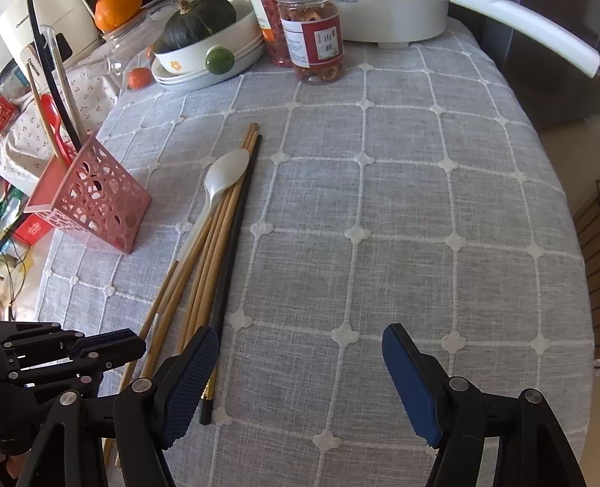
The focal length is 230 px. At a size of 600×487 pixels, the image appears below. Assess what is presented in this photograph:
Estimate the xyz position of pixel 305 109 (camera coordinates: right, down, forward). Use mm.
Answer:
(5, -141, 245)

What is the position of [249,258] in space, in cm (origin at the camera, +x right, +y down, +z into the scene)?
(-3.7, 0.5, 19.7)

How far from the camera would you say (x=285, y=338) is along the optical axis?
0.17 m

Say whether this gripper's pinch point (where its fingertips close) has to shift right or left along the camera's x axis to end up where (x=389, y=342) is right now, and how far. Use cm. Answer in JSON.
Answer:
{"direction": "right", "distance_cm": 3.4}

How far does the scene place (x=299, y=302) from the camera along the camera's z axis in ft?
0.58

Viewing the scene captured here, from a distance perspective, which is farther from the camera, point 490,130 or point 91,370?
point 490,130

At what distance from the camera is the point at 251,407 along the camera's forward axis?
156mm

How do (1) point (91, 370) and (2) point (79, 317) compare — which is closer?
(1) point (91, 370)

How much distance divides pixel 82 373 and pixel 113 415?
10.4 cm

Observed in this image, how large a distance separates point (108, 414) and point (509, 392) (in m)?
0.21

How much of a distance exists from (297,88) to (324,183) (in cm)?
13.6

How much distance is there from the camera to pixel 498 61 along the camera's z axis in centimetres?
29.1

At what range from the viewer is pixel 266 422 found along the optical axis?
15.0 cm

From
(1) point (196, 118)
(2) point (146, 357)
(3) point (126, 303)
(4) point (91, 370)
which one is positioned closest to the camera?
(4) point (91, 370)

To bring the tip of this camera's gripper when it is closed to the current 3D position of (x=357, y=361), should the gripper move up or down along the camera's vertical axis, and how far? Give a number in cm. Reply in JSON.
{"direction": "down", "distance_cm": 3.1}

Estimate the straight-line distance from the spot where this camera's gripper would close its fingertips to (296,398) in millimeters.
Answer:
60

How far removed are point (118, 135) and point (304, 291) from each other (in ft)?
1.14

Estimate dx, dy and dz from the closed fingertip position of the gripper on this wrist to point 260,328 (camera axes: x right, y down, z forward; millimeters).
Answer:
(-28, 14, 47)

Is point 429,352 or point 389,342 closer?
point 389,342

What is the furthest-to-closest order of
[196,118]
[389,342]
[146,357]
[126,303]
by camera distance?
[196,118] → [126,303] → [146,357] → [389,342]

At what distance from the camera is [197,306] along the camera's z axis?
0.605ft

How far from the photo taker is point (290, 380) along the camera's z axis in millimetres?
159

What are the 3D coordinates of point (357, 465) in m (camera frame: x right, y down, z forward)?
(0.035, 0.132, 0.128)

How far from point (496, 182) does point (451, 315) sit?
0.12m

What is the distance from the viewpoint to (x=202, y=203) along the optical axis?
0.741ft

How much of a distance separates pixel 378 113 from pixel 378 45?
13.8 centimetres

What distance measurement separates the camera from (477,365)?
137mm
